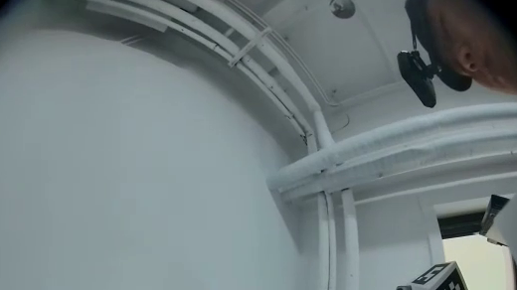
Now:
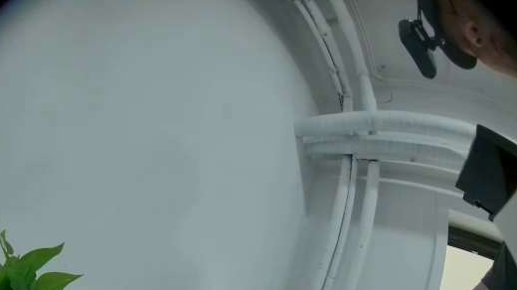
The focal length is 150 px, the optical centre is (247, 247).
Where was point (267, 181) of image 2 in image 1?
[250, 239]
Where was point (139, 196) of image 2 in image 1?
[145, 279]
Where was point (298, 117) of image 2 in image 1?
[269, 172]
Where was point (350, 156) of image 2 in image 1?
[322, 192]
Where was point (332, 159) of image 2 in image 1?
[310, 198]
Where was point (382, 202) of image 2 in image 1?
[366, 223]
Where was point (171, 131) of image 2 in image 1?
[160, 227]
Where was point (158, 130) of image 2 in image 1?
[150, 228]
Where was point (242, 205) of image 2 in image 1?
[229, 267]
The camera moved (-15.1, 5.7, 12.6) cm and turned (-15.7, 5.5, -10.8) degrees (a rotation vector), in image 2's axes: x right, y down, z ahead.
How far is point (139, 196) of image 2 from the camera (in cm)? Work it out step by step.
In image 1: (145, 279)
Lens distortion: too large to triangulate
Depth by eye ≈ 37.5 cm
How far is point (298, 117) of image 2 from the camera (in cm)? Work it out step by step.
In image 1: (269, 172)
Lens distortion: too large to triangulate
Depth by eye ≈ 89.6 cm
